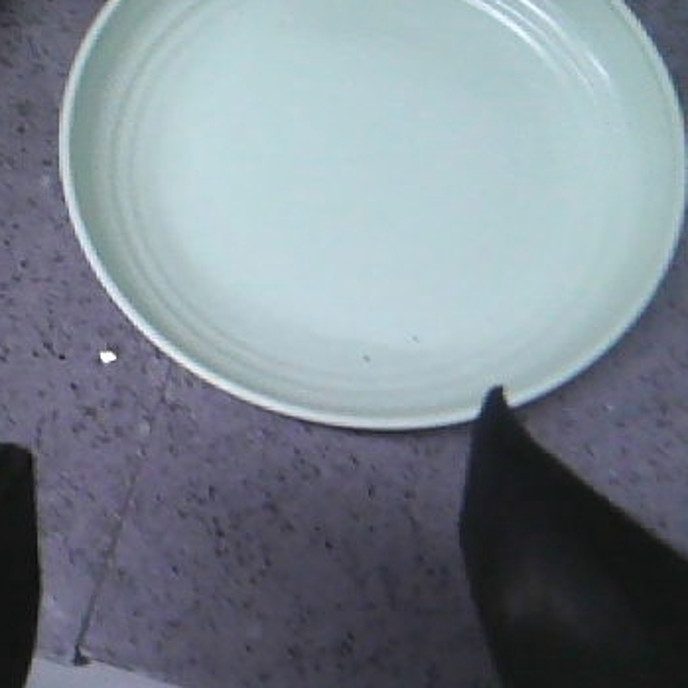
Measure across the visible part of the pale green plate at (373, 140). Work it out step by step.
Real span ≈ 19.7 cm
Opposite edges: (61, 126), (685, 189)
Span in pixels = √((685 − 61)² + (189 − 126)²) = 627 px
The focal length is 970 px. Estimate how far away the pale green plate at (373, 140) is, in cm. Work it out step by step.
Distance from the camera = focal length × real span / span in pixels = 970 × 19.7 / 627 = 30.5 cm
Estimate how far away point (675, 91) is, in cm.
31.5
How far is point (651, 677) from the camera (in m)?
0.068
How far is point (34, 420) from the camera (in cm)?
30.2
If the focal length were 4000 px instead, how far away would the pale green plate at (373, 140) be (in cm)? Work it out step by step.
Distance from the camera = focal length × real span / span in pixels = 4000 × 19.7 / 627 = 125.7 cm
